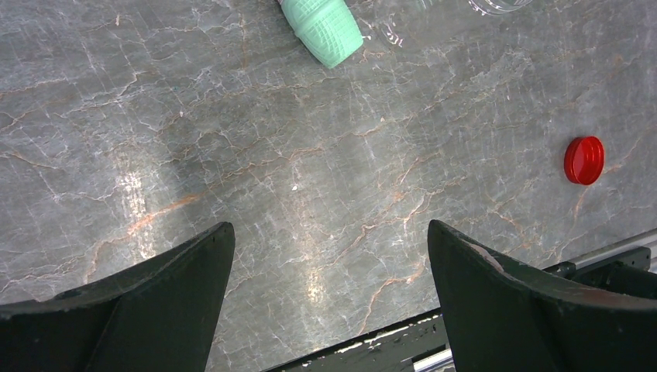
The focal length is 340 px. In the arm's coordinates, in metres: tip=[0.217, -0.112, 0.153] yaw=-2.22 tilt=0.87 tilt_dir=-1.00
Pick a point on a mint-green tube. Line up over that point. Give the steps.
Mint-green tube: pixel (321, 26)
Going straight down, the gripper lands at: (265, 196)
Gap right in the picture ≈ 0.035 m
Gap up in the picture ≈ 0.127 m
Picture right, in the arm's axes = (cos(yaw), sin(yaw)) = (cos(-2.22), sin(-2.22)) = (-0.605, -0.797)
Picture up, in the arm's axes = (-sin(yaw), cos(yaw)) = (0.797, -0.605)
Move = gap right × picture right + gap up × picture up = 0.035 × (-0.605, -0.797) + 0.127 × (0.797, -0.605) = (0.080, -0.105) m
New position = tip + move = (0.217, -0.112) + (0.080, -0.105) = (0.297, -0.217) m
Distance to move = √(0.080² + (-0.105)²) = 0.132 m
Lined up before the move (within 0.02 m)? 0.132 ≥ 0.02, so no
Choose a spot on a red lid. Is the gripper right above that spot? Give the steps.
Red lid: pixel (583, 160)
Going straight down, the gripper lands at: (265, 196)
Gap right in the picture ≈ 0.416 m
Gap up in the picture ≈ 0.027 m
Picture right, in the arm's axes = (cos(yaw), sin(yaw)) = (cos(-2.22), sin(-2.22)) = (-0.605, -0.797)
Picture up, in the arm's axes = (-sin(yaw), cos(yaw)) = (0.797, -0.605)
Move = gap right × picture right + gap up × picture up = 0.416 × (-0.605, -0.797) + 0.027 × (0.797, -0.605) = (-0.230, -0.348) m
New position = tip + move = (0.217, -0.112) + (-0.230, -0.348) = (-0.013, -0.460) m
Distance to move = √((-0.230)² + (-0.348)²) = 0.417 m
Lined up (within 0.02 m)? 0.417 ≥ 0.02, so no
